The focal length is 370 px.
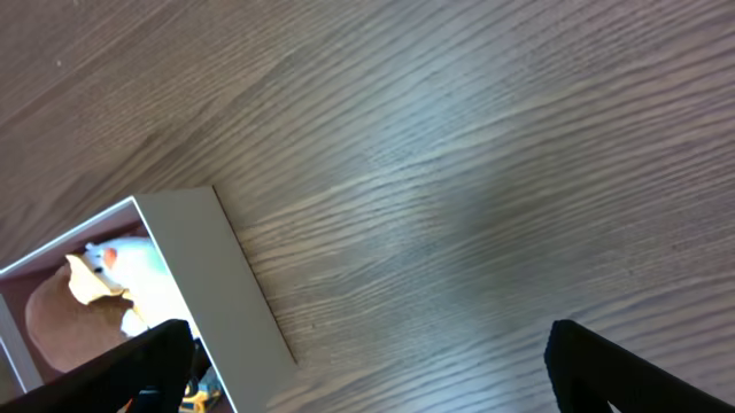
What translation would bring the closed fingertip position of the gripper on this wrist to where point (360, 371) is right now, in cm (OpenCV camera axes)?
(-0.4, 11.8, 24.7)

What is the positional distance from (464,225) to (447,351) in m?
0.111

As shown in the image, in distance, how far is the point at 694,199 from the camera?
10.32 inches

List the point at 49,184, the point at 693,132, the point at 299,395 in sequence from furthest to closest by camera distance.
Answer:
the point at 49,184 → the point at 299,395 → the point at 693,132

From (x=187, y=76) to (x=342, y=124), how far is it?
0.158 meters

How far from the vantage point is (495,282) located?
0.303m

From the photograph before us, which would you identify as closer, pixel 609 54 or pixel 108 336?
pixel 609 54

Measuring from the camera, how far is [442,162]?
300 mm

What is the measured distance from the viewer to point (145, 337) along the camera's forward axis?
0.079 m

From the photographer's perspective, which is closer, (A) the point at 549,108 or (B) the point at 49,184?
(A) the point at 549,108

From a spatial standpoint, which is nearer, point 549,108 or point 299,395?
point 549,108

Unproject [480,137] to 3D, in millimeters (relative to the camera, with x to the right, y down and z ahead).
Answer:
(91, -53, 291)

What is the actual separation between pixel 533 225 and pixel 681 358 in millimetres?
146

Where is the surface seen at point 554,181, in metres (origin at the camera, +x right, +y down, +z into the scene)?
(0.145, -0.018, 0.282)

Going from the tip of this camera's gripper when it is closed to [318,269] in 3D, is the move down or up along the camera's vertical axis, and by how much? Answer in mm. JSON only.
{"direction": "down", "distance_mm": 23}

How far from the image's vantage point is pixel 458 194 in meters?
0.301

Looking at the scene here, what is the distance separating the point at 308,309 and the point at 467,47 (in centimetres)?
26.2

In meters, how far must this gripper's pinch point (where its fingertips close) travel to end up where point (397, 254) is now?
0.226

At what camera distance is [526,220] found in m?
0.291

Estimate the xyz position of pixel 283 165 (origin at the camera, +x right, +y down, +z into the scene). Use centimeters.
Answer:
(-7.3, -3.5, 33.4)

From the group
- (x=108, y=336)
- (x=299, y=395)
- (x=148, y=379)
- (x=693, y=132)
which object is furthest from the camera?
(x=299, y=395)

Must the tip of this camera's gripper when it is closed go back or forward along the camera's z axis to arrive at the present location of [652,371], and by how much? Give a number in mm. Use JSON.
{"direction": "back", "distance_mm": 30}

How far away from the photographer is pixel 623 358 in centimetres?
6.9

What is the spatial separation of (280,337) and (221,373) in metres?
0.089

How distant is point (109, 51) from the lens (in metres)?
0.362

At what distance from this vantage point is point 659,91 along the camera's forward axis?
259 mm

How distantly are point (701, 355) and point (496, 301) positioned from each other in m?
0.148
